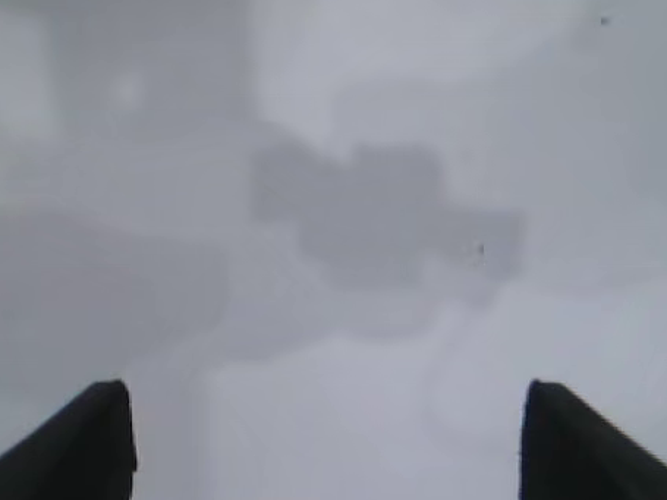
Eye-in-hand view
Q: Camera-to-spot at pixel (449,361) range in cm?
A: 22.3 cm
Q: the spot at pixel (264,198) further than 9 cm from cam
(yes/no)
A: Yes
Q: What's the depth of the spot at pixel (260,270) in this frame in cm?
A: 20.9 cm
